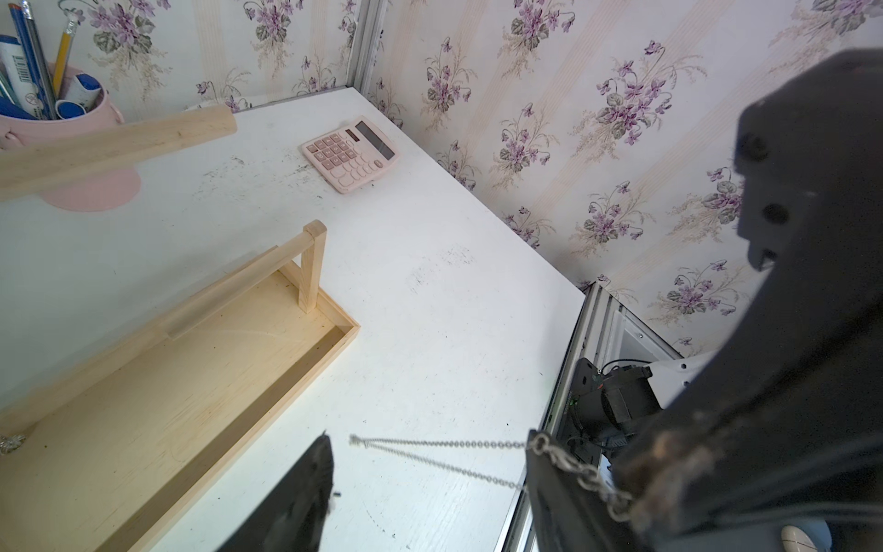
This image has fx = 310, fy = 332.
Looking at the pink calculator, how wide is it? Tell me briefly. About 14.9cm.
